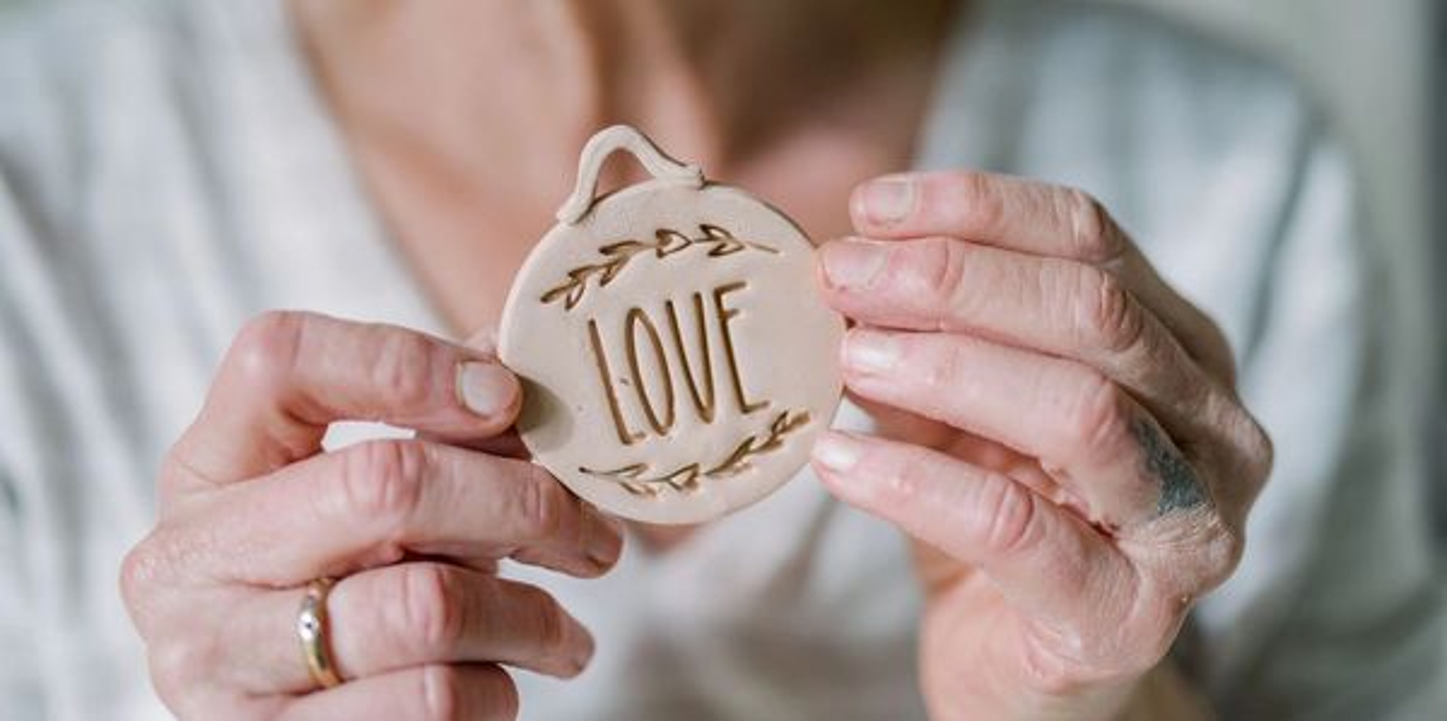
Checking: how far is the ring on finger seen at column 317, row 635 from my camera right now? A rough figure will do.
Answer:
Roughly 42 cm.
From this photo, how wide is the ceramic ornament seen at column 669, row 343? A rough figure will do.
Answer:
It measures about 6 cm.
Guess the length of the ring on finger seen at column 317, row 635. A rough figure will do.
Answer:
Best guess, 2 cm.
